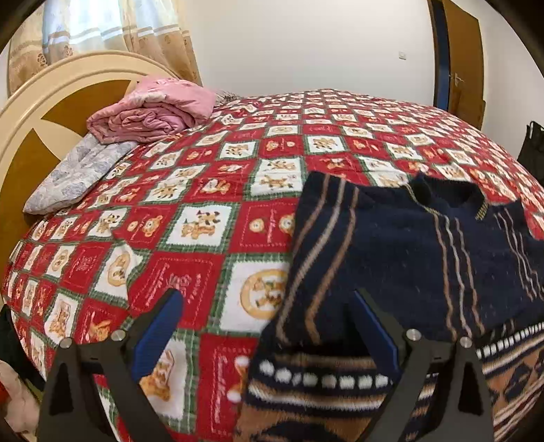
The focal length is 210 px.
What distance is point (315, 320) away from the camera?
11.2 cm

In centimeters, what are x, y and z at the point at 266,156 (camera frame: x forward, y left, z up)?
(42.1, 1.0, 13.1)

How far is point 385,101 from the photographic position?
963mm

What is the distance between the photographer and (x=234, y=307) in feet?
0.56

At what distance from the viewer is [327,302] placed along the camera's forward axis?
120 mm

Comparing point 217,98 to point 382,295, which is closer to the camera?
point 382,295

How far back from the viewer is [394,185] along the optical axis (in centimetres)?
30.0

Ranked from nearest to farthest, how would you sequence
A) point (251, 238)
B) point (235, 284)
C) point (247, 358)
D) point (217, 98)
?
point (247, 358)
point (235, 284)
point (251, 238)
point (217, 98)

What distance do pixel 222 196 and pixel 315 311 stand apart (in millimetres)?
233

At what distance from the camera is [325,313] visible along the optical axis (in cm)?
11.4

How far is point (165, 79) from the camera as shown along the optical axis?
2.652 feet

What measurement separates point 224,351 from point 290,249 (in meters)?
0.12

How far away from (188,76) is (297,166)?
5.080 ft

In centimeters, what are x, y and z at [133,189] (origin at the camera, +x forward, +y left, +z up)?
(37.7, 29.1, 7.0)

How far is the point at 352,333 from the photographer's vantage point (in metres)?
0.10

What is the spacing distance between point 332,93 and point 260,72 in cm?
85.0

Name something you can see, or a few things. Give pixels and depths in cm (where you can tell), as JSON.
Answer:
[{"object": "folded pink quilt", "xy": [152, 112], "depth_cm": 62.0}, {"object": "grey patterned pillow", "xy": [76, 171]}]

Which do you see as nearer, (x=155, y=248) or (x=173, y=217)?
(x=155, y=248)
